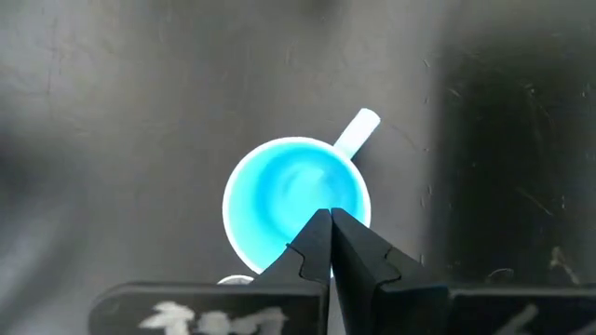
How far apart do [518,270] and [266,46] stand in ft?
0.93

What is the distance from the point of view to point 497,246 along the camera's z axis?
0.803 ft

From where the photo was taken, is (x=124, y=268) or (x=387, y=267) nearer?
(x=387, y=267)

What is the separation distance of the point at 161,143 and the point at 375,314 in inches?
10.75

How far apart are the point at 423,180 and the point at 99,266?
12.61 inches

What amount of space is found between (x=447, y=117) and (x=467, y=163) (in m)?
0.04

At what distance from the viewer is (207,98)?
276 millimetres

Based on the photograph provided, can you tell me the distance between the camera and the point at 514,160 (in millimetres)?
241

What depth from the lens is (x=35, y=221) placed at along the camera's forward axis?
306mm

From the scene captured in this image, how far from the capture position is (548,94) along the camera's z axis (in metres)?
0.24

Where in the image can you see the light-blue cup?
(297, 201)

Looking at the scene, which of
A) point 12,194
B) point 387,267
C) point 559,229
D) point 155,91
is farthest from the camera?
point 12,194

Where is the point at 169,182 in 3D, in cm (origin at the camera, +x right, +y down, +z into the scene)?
(-12.2, 1.3, 28.4)

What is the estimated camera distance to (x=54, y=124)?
30.0cm

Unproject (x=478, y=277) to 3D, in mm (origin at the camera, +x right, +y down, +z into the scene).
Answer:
(149, 91, 247)

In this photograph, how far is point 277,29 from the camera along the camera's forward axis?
265 mm

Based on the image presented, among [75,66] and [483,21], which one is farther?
[75,66]

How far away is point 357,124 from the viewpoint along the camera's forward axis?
0.590ft
